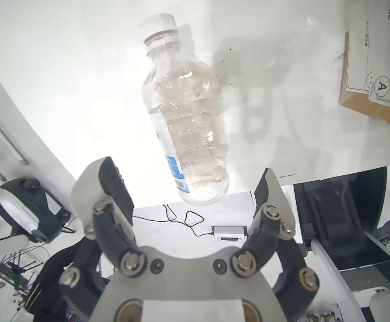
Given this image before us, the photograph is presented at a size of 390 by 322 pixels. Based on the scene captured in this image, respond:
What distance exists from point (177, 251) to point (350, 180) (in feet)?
5.011

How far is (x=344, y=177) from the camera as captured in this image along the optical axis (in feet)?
1.894

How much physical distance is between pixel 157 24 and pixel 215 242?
1.462 metres

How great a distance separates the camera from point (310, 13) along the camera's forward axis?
0.118m

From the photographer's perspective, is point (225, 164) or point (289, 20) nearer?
point (289, 20)

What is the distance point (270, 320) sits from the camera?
0.047 m

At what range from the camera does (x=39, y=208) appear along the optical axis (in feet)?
3.981

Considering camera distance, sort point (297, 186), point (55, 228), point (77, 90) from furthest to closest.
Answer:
point (55, 228) → point (297, 186) → point (77, 90)

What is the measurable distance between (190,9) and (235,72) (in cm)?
7.2

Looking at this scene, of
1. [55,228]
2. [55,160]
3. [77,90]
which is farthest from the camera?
[55,228]

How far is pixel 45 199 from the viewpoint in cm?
129.8

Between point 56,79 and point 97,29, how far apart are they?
9.4 cm

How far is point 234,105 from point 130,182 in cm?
21.3

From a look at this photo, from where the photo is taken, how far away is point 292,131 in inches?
6.94

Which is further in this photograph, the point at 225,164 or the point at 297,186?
the point at 297,186

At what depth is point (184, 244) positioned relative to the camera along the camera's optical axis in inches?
56.38

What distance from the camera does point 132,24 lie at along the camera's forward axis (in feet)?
0.466

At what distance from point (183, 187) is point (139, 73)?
14.0 centimetres

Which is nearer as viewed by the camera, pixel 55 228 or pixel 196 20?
pixel 196 20

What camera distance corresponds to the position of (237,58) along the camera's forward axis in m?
0.147

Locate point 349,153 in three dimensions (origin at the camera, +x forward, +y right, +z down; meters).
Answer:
(0.178, 0.195, -0.009)

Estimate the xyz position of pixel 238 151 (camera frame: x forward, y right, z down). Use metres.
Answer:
(0.201, 0.058, -0.013)

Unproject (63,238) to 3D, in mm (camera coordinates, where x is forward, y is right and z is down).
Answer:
(1860, -1822, 1068)
